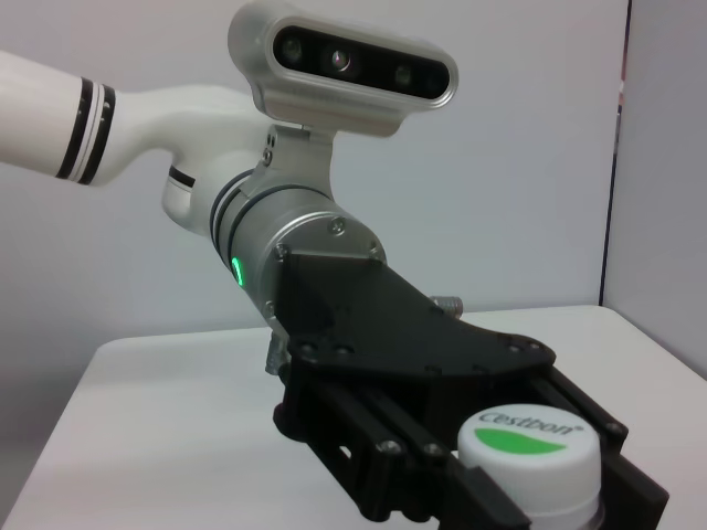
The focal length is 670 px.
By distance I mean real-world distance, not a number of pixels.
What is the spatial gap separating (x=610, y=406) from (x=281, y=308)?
435 mm

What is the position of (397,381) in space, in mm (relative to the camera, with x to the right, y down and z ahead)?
(9, 30, 174)

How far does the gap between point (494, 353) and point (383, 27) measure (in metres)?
0.550

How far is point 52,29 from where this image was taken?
25.16 inches

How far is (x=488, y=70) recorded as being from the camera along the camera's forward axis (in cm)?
70.6

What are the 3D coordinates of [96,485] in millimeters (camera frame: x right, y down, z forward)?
(-196, 163, 502)

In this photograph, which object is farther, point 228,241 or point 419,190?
point 419,190

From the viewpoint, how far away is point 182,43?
2.165 feet

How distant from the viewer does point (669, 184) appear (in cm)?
67.2

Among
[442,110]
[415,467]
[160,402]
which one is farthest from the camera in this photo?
[442,110]

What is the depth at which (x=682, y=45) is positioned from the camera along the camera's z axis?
0.633m

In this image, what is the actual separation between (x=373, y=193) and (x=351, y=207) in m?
0.028

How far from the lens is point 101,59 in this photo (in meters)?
0.654

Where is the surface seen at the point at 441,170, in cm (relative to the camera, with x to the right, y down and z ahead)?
(8.9, -10.6, 73.8)

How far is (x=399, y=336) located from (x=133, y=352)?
22.65 inches

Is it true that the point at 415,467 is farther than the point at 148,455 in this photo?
No

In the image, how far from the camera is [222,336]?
2.455ft

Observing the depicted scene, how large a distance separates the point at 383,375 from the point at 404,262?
1.968ft

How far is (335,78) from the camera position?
0.272 metres

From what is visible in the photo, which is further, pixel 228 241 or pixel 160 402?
pixel 160 402

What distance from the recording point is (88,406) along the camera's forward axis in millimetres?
608

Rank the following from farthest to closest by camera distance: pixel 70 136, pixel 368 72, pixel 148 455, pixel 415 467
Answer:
pixel 148 455, pixel 70 136, pixel 368 72, pixel 415 467

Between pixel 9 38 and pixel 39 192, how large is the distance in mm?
149
